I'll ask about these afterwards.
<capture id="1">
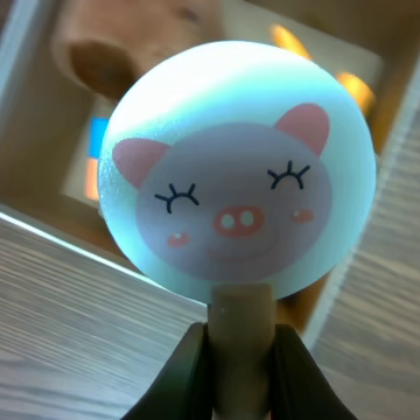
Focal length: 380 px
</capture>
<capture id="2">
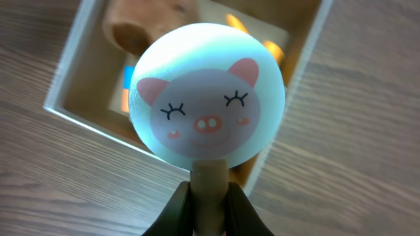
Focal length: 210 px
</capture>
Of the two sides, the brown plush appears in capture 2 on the left.
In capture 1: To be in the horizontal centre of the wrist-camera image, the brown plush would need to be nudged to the right.
